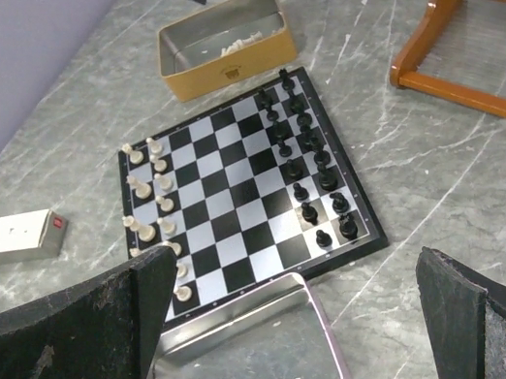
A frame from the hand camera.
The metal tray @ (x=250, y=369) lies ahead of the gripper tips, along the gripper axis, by 6 centimetres.
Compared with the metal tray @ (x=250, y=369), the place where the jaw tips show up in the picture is higher.
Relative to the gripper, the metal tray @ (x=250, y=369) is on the left.
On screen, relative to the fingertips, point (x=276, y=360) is lower.
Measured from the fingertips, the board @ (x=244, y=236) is 33 centimetres away.
